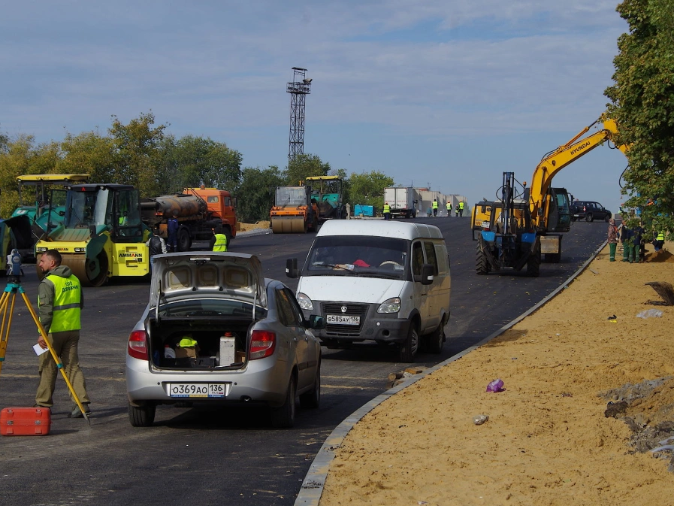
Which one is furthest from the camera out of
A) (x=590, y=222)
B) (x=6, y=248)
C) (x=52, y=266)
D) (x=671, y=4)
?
(x=590, y=222)

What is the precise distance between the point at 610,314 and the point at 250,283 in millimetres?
13133

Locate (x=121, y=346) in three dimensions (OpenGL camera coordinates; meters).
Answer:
(-3.84, -1.66, -16.13)

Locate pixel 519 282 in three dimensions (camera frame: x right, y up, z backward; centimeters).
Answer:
(623, -100, -3135)

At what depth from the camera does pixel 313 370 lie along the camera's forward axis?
35.1 ft

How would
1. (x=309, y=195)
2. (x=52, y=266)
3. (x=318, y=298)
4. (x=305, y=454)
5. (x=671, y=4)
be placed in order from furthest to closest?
(x=309, y=195)
(x=671, y=4)
(x=318, y=298)
(x=52, y=266)
(x=305, y=454)

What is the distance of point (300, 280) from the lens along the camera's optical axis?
1538 cm

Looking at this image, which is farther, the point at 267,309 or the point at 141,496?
the point at 267,309

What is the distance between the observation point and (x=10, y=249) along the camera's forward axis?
30569mm

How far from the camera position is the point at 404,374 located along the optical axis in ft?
42.9

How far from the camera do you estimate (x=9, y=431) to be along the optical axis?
8850 mm

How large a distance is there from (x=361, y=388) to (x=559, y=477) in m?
5.85

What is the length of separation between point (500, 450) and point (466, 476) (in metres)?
0.96

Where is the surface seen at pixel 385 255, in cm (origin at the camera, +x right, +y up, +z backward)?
(83, -4, -1554)

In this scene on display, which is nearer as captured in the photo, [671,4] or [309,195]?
[671,4]

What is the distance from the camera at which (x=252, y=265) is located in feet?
32.8

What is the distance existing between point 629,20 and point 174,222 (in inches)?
793

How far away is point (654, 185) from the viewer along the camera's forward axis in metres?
21.4

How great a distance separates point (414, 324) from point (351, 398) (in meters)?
3.49

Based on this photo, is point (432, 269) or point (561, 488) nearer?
point (561, 488)

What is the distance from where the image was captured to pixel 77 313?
394 inches

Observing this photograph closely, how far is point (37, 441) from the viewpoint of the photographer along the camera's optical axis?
8620mm

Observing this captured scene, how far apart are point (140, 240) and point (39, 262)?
1847 centimetres
